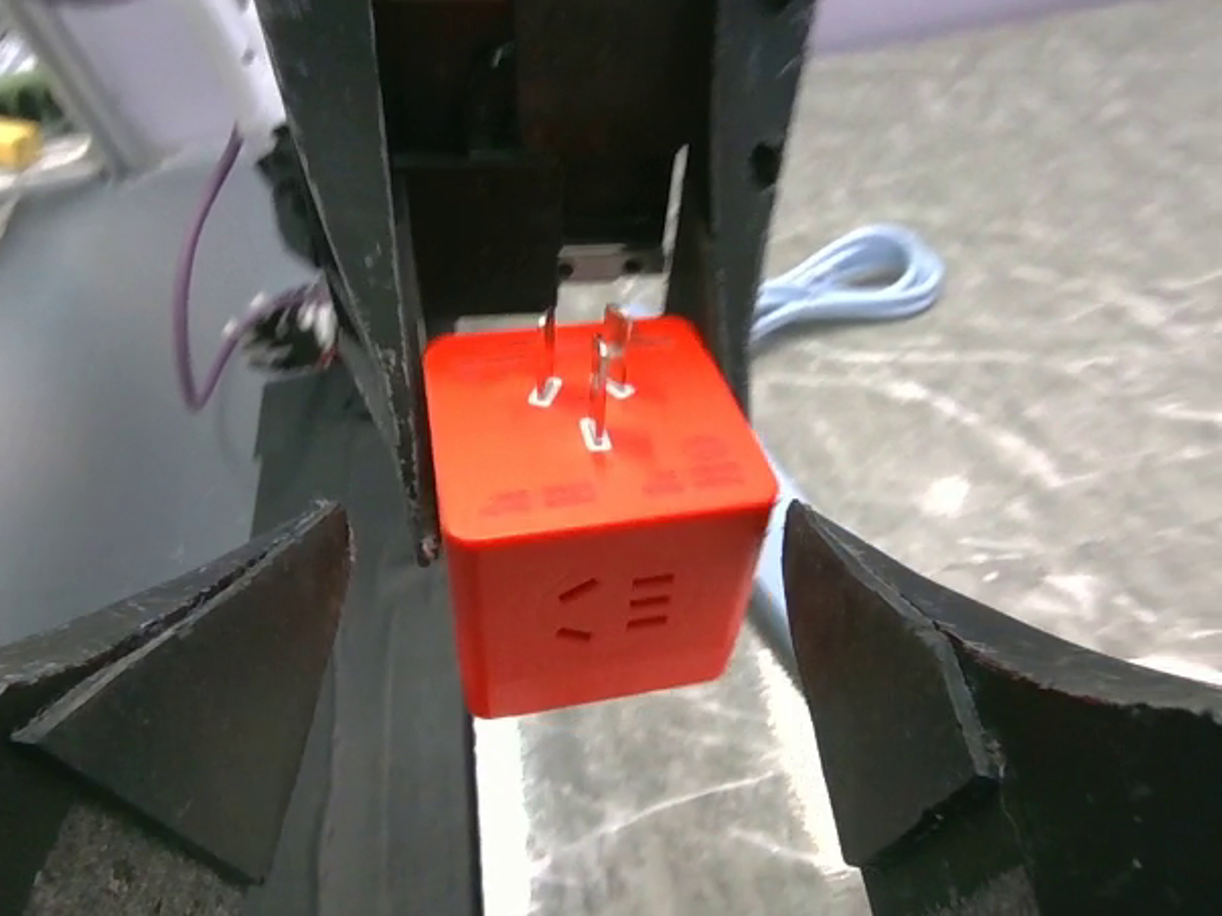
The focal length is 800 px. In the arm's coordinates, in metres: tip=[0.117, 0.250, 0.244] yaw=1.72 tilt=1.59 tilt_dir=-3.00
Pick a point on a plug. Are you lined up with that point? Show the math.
Plug: at (606, 485)
Spot straight below the gripper: (560, 524)
Offset right in the image ≈ 0.010 m
Offset up in the image ≈ 0.000 m
Image right, in the arm's axes = (cos(yaw), sin(yaw)) = (cos(1.72), sin(1.72)) = (-0.149, 0.989)
Image up, in the arm's axes = (-sin(yaw), cos(yaw)) = (-0.989, -0.149)
Move = offset right · image right + offset up · image up = 0.010 · (-0.149, 0.989) + 0.000 · (-0.989, -0.149) = (-0.001, 0.010) m
New position = tip + move = (0.117, 0.250) + (-0.001, 0.010) = (0.116, 0.260) m
Length of the move = √((-0.001)² + 0.010²) = 0.010 m
Lined up (within 0.02 m)? 0.010 < 0.02, so yes
